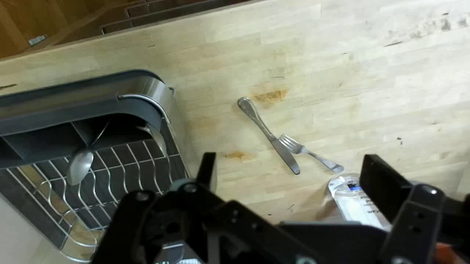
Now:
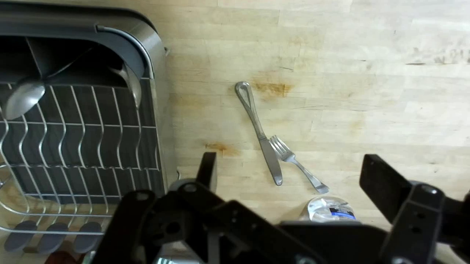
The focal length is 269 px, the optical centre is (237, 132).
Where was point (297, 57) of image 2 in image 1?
[284, 65]
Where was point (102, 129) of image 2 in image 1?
[138, 166]
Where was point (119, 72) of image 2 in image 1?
[143, 128]
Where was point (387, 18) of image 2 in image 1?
[356, 13]
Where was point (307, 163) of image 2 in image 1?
[317, 150]
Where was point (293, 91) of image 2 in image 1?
[289, 94]
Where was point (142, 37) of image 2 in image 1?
[152, 92]
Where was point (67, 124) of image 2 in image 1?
[109, 169]
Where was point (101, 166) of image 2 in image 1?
hidden
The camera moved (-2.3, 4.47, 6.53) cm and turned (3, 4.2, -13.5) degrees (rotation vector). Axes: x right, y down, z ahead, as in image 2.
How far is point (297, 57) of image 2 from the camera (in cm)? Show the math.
In image 1: (284, 65)
Lens distortion: small
With the camera's turn undone = (284, 65) rotated by (-3, -4.2, 13.5) degrees = (276, 91)
Parallax in y = 91 − 57 = 34 px
Pixels from centre = 91 − 132 = -41 px
Depth = (focal length × move down − pixels from centre × move ahead) ÷ parallax = (269 × 4.47 − (-41) × 6.53) ÷ 34 = (1202.43 − (-267.73)) ÷ 34 = 1470.16 ÷ 34 = 43.2 cm
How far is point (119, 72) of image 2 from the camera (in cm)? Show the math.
In image 1: (143, 128)
Lens distortion: small
With the camera's turn undone = (143, 128) rotated by (-3, -4.2, 13.5) degrees = (123, 117)
Parallax in y = 117 − 72 = 45 px
Pixels from centre = 117 − 132 = -15 px
Depth = (focal length × move down − pixels from centre × move ahead) ÷ parallax = (269 × 4.47 − (-15) × 6.53) ÷ 45 = (1202.43 − (-97.95)) ÷ 45 = 1300.38 ÷ 45 = 28.9 cm
